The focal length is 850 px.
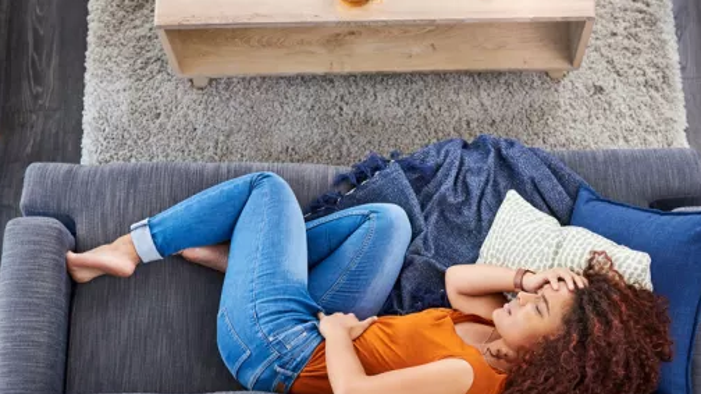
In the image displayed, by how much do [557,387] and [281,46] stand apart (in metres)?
1.45

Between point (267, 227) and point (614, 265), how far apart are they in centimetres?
76

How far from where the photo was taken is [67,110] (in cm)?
273

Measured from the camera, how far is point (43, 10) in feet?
9.37

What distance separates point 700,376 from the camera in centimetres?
180

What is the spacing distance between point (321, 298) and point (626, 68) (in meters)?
1.34

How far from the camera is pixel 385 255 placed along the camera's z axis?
1.95 metres

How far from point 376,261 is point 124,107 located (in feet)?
3.76

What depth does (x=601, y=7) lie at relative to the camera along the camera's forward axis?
277 cm

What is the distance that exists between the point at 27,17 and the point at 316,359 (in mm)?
1693

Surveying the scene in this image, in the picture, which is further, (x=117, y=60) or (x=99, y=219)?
(x=117, y=60)

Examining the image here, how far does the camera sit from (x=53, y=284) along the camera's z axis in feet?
6.38

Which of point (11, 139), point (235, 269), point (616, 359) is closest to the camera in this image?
point (616, 359)

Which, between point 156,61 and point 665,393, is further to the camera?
point 156,61

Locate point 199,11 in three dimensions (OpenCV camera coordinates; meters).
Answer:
(-0.40, -0.49, 2.29)

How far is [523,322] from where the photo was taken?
168 centimetres

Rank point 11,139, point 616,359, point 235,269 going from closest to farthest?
1. point 616,359
2. point 235,269
3. point 11,139

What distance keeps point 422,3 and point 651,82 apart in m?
0.88

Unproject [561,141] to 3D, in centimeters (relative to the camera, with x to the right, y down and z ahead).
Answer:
(65, -17, 263)

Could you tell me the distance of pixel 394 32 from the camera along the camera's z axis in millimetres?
2628

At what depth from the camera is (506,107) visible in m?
2.67

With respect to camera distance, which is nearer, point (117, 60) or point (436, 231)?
point (436, 231)

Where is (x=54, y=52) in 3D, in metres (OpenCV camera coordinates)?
(-0.96, -0.47, 2.80)
